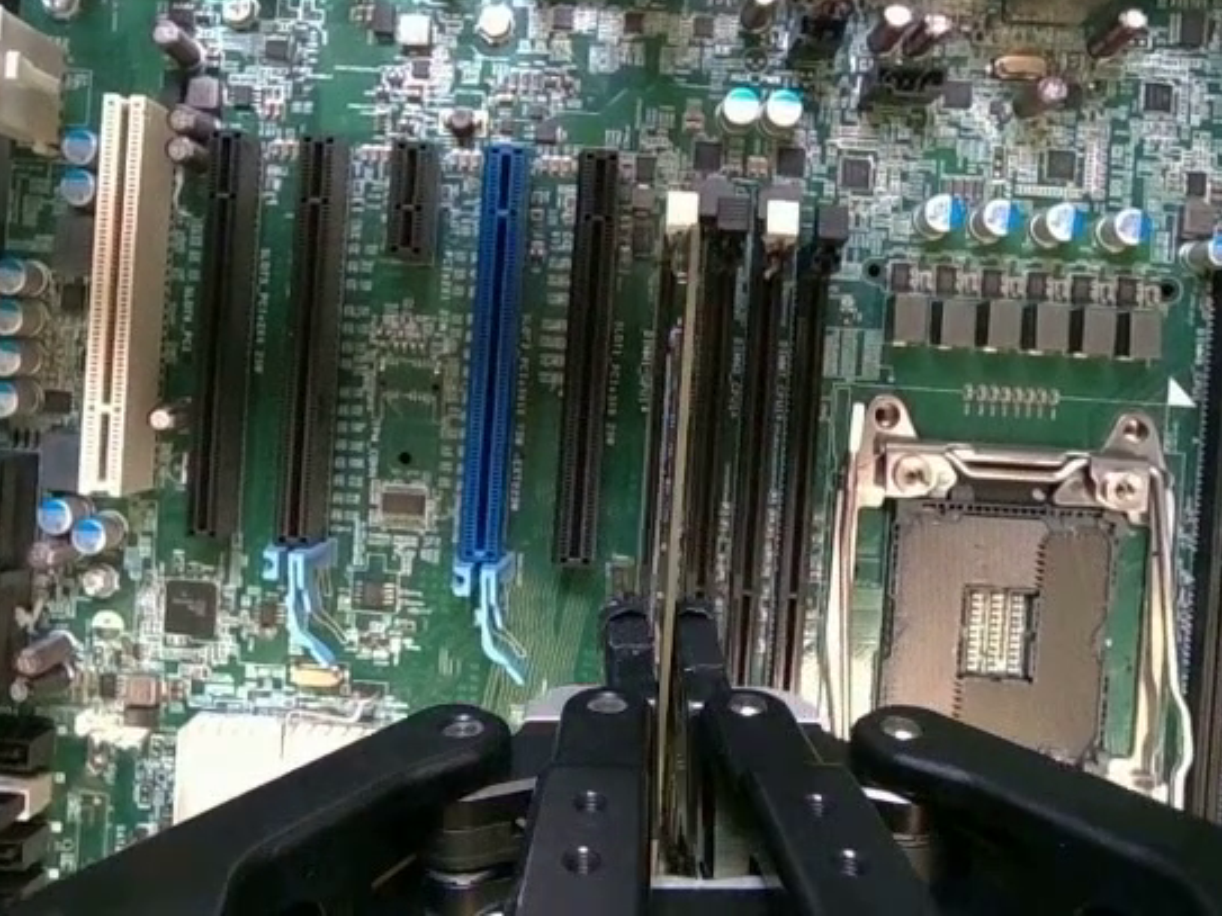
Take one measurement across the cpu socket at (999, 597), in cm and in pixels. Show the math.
True size ≈ 7.5 cm
Edge pixels: (829, 587), (1174, 609)
Size in pixels = √((1174 − 829)² + (609 − 587)²) = 346 px
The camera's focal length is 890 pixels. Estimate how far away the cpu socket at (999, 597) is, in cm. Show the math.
Distance = focal length × true size / size in pixels = 890 × 7.5 / 346 = 19.3 cm
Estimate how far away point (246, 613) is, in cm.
20.2
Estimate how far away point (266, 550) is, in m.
0.18
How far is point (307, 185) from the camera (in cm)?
18.9
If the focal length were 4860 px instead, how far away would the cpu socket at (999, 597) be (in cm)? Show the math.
Distance = focal length × true size / size in pixels = 4860 × 7.5 / 346 = 105.3 cm
